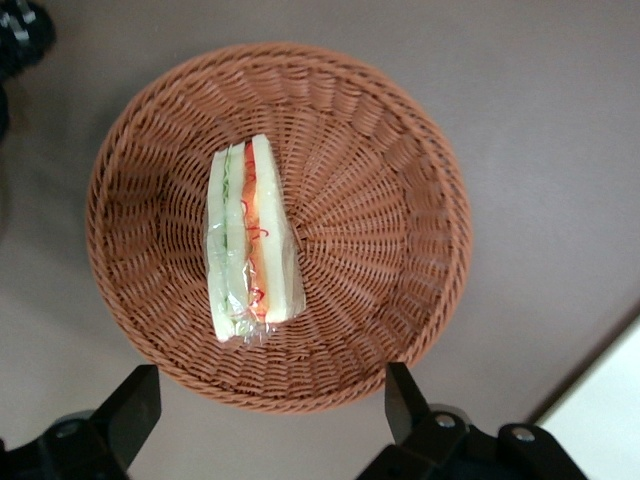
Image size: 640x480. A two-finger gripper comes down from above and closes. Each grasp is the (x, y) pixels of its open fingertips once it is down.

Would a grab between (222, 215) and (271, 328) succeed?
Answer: No

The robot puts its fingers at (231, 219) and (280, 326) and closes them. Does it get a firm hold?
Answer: Yes

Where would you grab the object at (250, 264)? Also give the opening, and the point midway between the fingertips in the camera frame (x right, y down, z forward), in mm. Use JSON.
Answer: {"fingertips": [[194, 298], [304, 248]], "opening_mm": 84, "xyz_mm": [-50, 19, 256]}

